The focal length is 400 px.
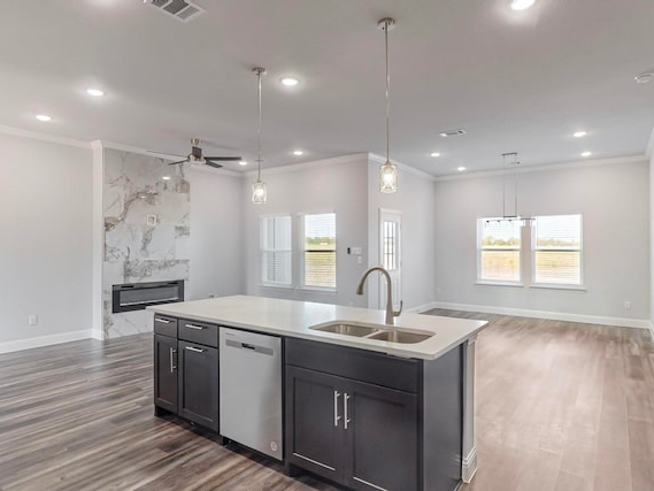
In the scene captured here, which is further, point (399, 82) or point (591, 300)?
point (591, 300)

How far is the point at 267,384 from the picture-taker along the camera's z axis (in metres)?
2.59

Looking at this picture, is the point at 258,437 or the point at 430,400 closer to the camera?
the point at 430,400

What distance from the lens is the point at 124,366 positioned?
4.76m

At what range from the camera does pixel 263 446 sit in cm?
263

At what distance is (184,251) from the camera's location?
7.21 m

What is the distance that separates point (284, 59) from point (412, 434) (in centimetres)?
286

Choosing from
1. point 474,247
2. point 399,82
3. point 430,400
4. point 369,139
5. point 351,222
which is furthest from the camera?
point 474,247

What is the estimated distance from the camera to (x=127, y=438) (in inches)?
119

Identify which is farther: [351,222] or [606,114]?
[351,222]

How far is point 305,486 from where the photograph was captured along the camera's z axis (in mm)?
2393

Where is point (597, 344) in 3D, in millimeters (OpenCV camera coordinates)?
(3818, 1396, 5608)

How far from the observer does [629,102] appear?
13.8 feet

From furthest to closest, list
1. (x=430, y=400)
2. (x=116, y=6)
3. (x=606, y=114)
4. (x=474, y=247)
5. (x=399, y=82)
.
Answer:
1. (x=474, y=247)
2. (x=606, y=114)
3. (x=399, y=82)
4. (x=116, y=6)
5. (x=430, y=400)

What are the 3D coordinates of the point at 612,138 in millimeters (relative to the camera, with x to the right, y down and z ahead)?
(4051, -1519, 5632)

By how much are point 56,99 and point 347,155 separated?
13.4 ft

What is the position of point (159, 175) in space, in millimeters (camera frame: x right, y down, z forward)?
(-2795, -1171, 6826)

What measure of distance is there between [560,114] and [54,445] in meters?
5.75

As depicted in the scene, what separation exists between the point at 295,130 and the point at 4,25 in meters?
3.09

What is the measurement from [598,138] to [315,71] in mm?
4501

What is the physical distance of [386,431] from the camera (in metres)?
2.08

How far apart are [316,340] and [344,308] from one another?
968 millimetres

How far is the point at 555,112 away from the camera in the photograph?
4535 millimetres
